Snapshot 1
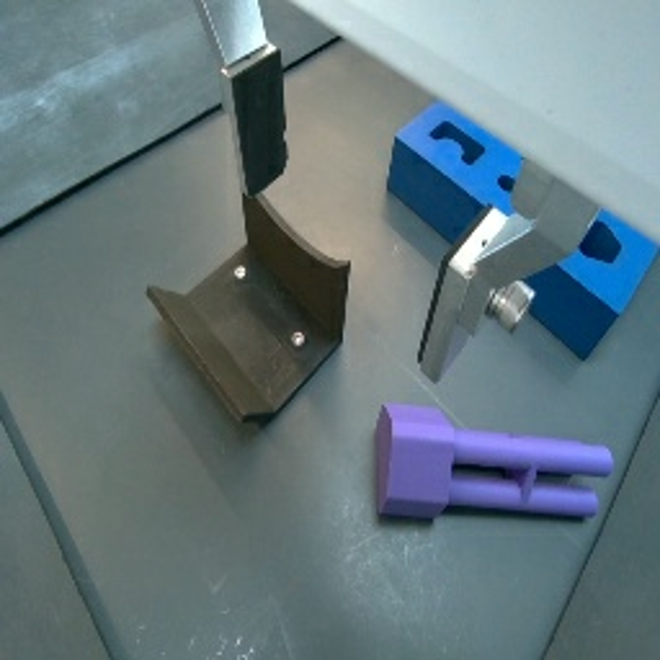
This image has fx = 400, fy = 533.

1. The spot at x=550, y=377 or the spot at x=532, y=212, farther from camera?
spot at x=550, y=377
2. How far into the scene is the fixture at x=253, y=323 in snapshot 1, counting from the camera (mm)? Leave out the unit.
341
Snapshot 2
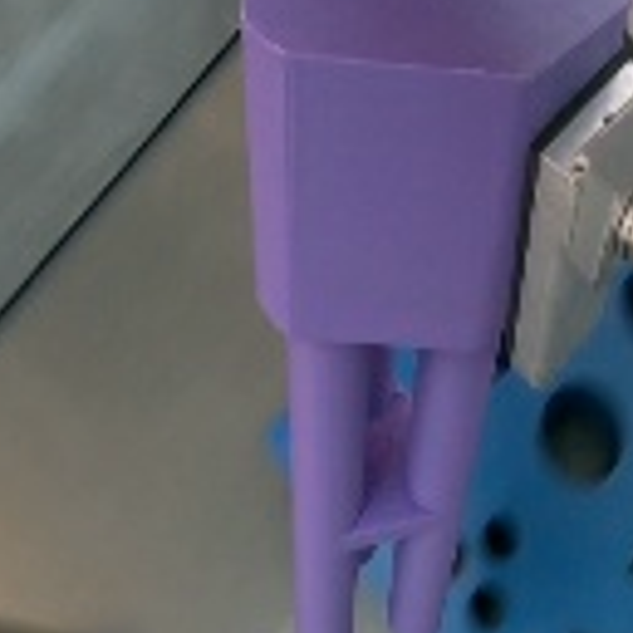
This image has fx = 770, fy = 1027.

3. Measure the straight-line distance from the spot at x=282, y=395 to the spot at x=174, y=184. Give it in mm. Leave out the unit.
147
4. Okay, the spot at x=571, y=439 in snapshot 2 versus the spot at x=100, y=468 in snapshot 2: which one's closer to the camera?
spot at x=571, y=439 in snapshot 2
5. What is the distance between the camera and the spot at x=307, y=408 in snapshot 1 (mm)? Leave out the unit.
315
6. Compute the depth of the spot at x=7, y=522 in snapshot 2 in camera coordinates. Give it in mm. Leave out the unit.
503
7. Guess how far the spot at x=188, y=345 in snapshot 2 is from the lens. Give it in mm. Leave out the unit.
508
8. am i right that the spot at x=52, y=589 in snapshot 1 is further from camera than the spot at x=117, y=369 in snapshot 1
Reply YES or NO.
NO
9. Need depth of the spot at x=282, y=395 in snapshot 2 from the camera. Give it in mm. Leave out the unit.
481
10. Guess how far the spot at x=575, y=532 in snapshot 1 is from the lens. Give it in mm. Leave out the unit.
279
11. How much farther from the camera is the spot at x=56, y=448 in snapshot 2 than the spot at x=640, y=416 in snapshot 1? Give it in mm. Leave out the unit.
187
